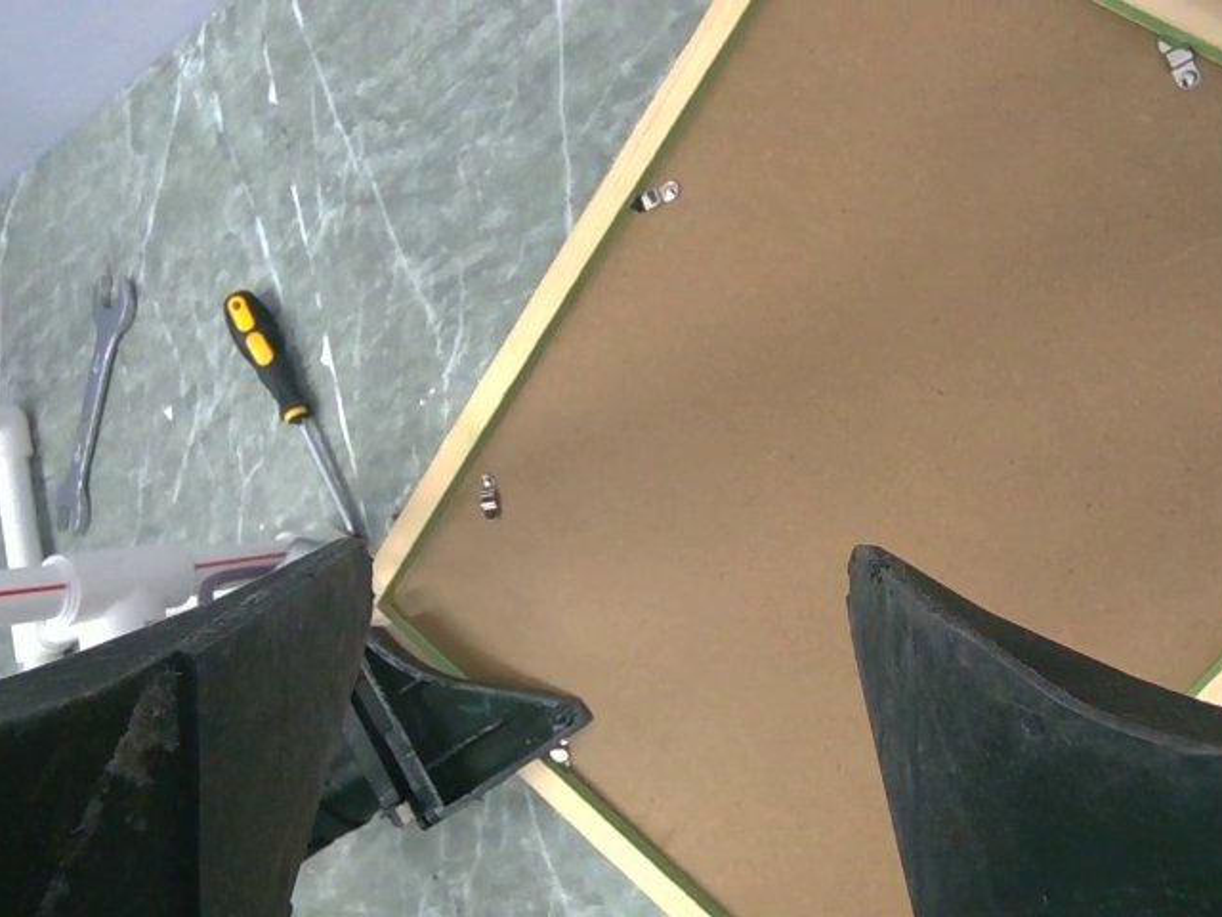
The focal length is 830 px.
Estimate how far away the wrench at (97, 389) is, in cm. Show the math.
Actual size: about 21.6 cm
Opposite edges: (71, 531), (118, 283)
Apparent size = sqrt((118 - 71)^2 + (531 - 283)^2) = 252 px
Depth = focal length * actual size / apparent size = 830 * 21.6 / 252 = 71.1 cm
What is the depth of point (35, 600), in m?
0.367
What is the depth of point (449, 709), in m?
0.406
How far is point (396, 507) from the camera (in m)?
0.531
